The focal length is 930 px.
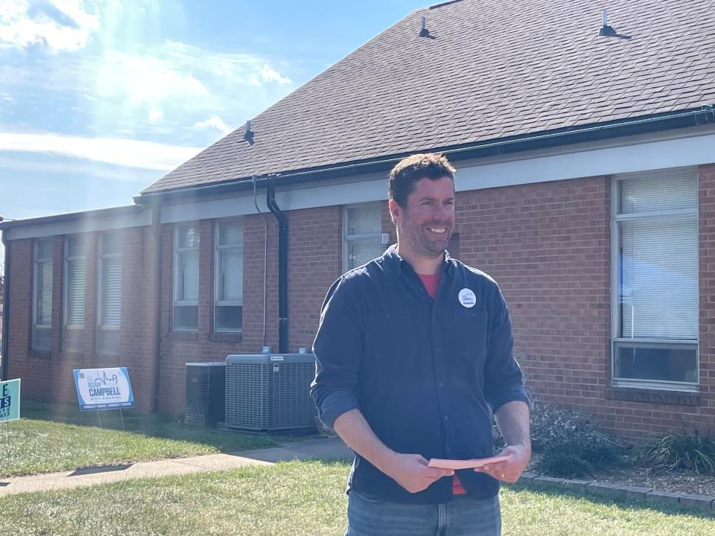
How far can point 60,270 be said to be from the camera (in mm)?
19438

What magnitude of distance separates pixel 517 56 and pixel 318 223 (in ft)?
12.9

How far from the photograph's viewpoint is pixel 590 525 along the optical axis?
676 cm

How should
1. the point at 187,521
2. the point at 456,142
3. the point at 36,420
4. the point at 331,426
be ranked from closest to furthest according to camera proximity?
the point at 331,426, the point at 187,521, the point at 456,142, the point at 36,420

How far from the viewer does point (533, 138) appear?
1077 cm

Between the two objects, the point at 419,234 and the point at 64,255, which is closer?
the point at 419,234

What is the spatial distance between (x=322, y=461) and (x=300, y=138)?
23.3ft

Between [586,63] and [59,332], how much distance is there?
40.1 ft

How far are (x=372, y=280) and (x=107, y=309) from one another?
1608 cm

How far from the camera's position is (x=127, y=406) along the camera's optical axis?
12.7m

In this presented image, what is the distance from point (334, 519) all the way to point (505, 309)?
4152 millimetres

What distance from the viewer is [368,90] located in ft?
53.3

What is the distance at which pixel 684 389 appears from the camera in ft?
32.2

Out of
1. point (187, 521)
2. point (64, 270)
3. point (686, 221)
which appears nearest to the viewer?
point (187, 521)

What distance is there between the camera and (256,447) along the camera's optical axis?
11.3 m

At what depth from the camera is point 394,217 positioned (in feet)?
10.8

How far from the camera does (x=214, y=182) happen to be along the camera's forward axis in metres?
15.5

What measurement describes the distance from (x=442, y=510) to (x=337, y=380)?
53 cm

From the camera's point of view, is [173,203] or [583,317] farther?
[173,203]

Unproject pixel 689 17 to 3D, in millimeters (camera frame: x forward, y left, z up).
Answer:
(12156, -4321, 3264)

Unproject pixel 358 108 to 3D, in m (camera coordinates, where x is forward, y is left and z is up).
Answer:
(15.55, -0.02, 2.66)

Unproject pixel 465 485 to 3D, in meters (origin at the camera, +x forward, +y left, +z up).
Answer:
(2.96, -0.34, -0.69)
